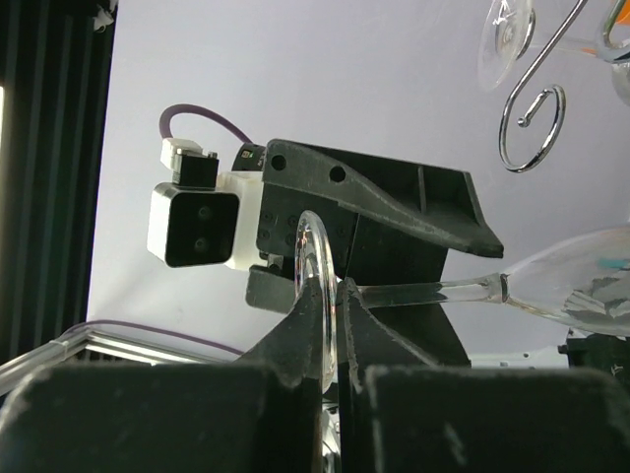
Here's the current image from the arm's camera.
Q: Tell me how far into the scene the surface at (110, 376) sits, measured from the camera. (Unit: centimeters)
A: about 3.5 cm
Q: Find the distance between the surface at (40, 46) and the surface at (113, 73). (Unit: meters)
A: about 1.574 m
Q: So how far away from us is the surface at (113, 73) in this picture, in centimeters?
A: about 79.7 cm
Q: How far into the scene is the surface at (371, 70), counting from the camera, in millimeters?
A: about 734 mm
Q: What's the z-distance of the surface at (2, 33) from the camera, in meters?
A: about 1.798 m
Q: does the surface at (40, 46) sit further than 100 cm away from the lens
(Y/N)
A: Y
